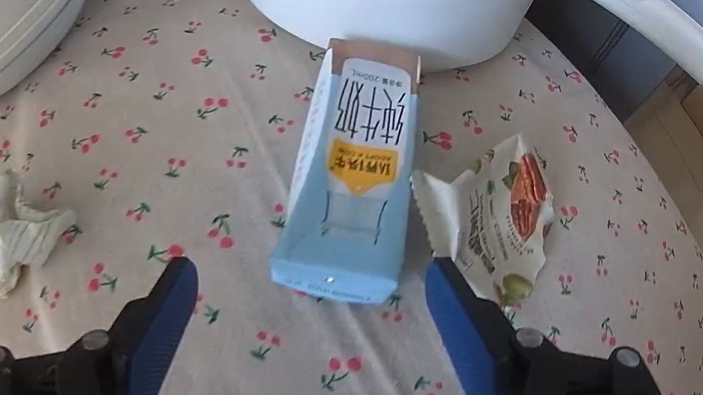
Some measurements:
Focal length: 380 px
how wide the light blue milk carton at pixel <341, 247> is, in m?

0.046

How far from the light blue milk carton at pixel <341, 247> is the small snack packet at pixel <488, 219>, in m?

0.086

